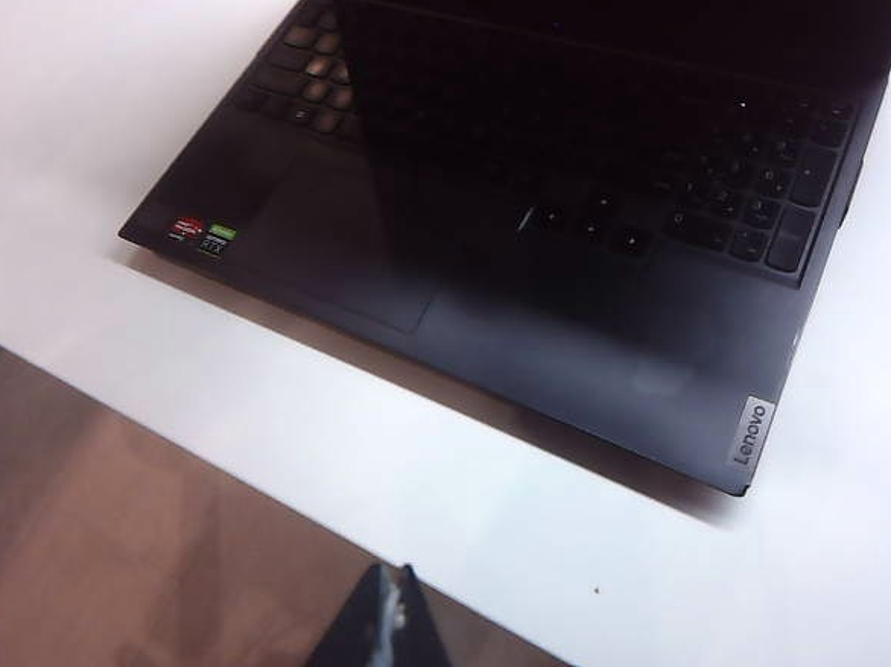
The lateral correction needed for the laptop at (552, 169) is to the right.
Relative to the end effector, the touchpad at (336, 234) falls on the left.
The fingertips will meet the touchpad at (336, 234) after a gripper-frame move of 58 millimetres left, 82 millimetres down and 272 millimetres forward.
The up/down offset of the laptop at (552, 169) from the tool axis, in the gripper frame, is 50 millimetres down.
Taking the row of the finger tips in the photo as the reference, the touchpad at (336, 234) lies above it.
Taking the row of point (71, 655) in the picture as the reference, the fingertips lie above it.
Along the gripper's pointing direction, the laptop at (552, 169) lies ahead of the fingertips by 286 millimetres.
